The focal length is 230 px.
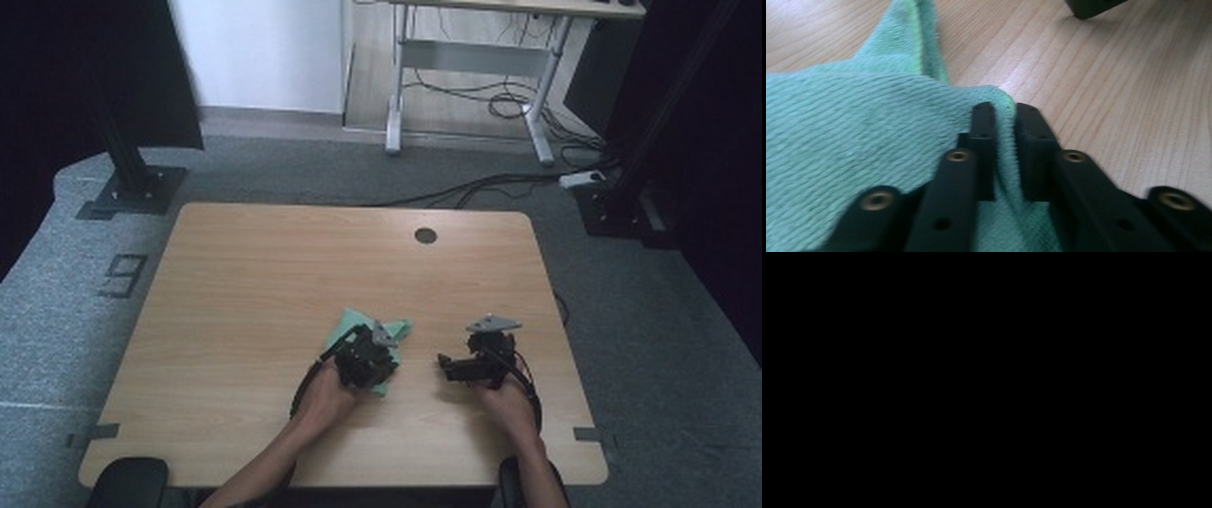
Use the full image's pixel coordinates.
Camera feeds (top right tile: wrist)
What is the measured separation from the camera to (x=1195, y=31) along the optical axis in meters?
0.141

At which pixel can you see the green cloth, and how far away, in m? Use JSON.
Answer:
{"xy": [862, 120], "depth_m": 0.097}

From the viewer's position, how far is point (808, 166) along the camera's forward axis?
0.092m

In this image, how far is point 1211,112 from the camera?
12.2 centimetres

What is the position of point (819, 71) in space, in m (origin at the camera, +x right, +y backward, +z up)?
(-0.079, -0.105, 0.025)

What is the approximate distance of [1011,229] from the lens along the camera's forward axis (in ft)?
0.285

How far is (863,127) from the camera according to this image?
0.096 metres

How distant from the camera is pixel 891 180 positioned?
0.302 feet

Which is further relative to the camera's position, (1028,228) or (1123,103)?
(1123,103)

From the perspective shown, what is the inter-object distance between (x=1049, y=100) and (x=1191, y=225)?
3.13 inches

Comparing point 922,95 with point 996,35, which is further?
point 996,35

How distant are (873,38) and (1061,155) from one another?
0.107m

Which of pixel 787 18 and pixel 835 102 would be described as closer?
pixel 835 102

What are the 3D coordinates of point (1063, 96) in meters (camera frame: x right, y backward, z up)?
(0.040, -0.123, 0.016)

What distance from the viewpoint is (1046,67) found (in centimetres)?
12.9

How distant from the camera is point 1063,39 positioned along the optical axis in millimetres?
137

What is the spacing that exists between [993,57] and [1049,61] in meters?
0.032

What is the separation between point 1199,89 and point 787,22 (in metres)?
0.241
